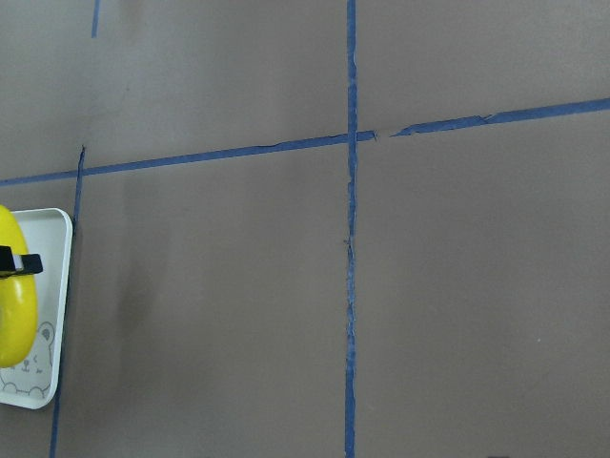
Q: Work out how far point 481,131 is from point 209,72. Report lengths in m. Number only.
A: 0.334
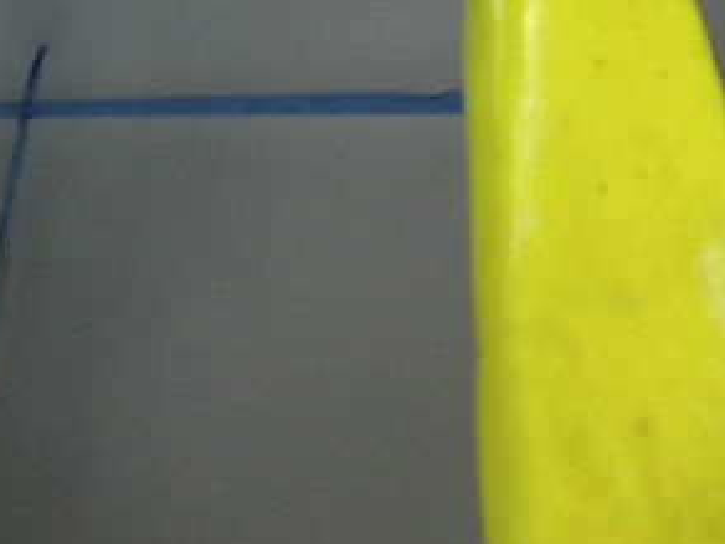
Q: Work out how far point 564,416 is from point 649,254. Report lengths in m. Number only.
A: 0.021
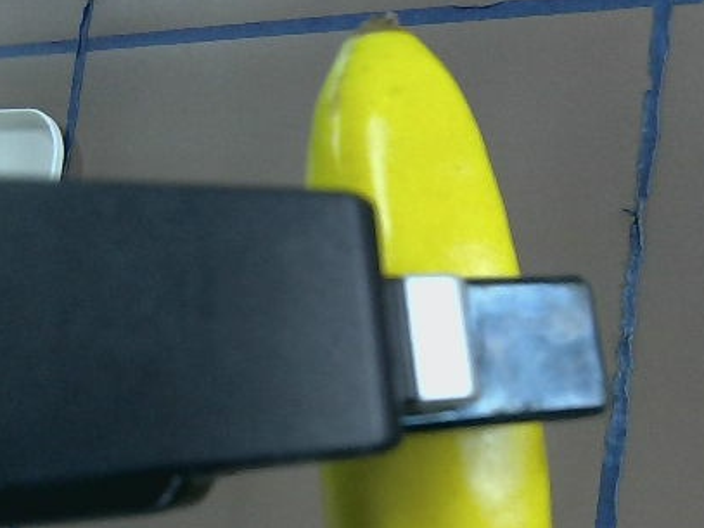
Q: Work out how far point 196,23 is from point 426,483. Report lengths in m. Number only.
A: 0.478
